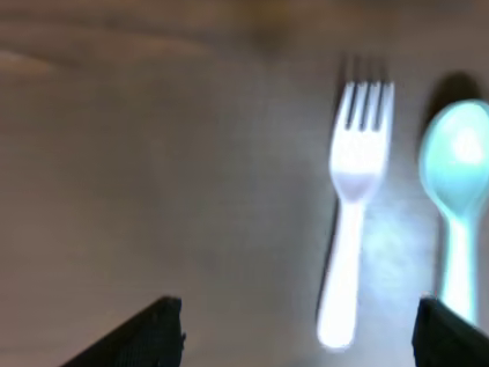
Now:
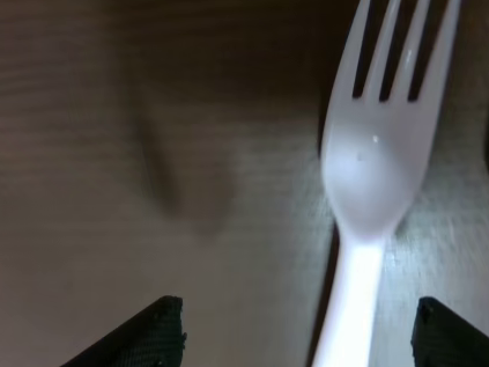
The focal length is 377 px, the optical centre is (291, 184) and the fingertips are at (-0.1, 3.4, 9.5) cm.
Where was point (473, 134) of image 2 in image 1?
[408, 145]
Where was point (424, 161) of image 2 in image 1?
[385, 161]
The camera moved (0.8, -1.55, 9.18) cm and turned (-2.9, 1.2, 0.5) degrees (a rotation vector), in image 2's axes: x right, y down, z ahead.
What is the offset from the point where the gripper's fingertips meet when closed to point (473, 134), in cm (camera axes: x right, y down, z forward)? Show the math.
Match in image 1: (408, 145)
Lens distortion: small
With the camera's turn undone = (408, 145) rotated by (2.9, -1.2, -0.5) degrees = (400, 125)
Disparity in x = 400 − 473 = -73 px
Pixels from centre = 400 − 291 = 109 px
Depth = (focal length × move right − pixels from centre × move ahead) ÷ disparity = (377 × 0.8 − 109 × 9.18) ÷ (-73) = (301.6 − 1000.62) ÷ (-73) = -699.02 ÷ (-73) = 9.6 cm
Right of the camera = (x − centre x) × depth ÷ focal length = (473 − 291) × 9.6 ÷ 377 = 4.6 cm
Down from the camera = (y − centre y) × depth ÷ focal length = (134 − 184) × 9.6 ÷ 377 = -1.3 cm
From the fingertips = (right, down, depth) − fingertips = (4.6, -1.3, 9.6) − (-0.1, 3.4, 9.5) = (4.7, -4.7, 0.1) cm
Is that point where the fingertips would close? no
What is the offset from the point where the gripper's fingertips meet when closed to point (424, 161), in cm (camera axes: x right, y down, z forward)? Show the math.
Match in image 1: (385, 161)
Lens distortion: small
With the camera's turn undone = (385, 161) rotated by (2.9, -1.2, -0.5) degrees = (377, 141)
Disparity in x = 377 − 424 = -47 px
Pixels from centre = 377 − 291 = 86 px
Depth = (focal length × move right − pixels from centre × move ahead) ÷ disparity = (377 × 0.8 − 86 × 9.18) ÷ (-47) = (301.6 − 789.48) ÷ (-47) = -487.88 ÷ (-47) = 10.4 cm
Right of the camera = (x − centre x) × depth ÷ focal length = (424 − 291) × 10.4 ÷ 377 = 3.7 cm
Down from the camera = (y − centre y) × depth ÷ focal length = (161 − 184) × 10.4 ÷ 377 = -0.6 cm
From the fingertips = (right, down, depth) − fingertips = (3.7, -0.6, 10.4) − (-0.1, 3.4, 9.5) = (3.8, -4.0, 0.9) cm
Is that point where the fingertips would close? no
